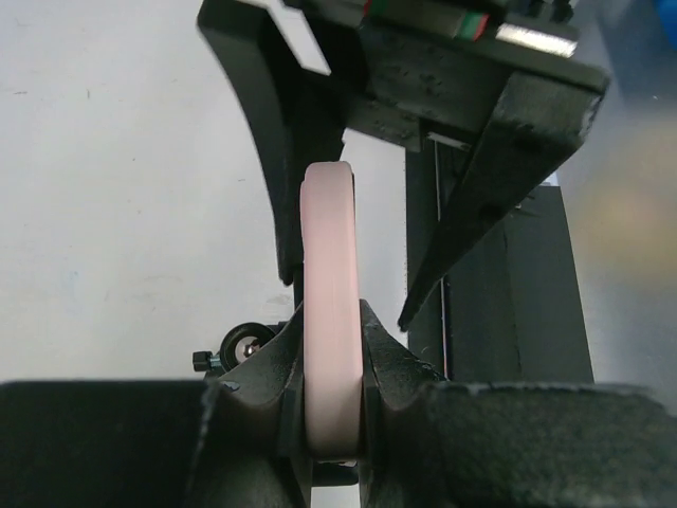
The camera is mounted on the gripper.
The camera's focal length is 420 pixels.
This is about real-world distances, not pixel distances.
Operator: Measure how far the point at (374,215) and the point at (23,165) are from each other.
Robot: 345mm.
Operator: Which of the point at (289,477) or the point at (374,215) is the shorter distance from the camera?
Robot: The point at (289,477).
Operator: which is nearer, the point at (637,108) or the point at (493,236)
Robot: The point at (493,236).
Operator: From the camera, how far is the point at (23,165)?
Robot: 398mm.
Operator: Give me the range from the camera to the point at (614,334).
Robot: 387mm.
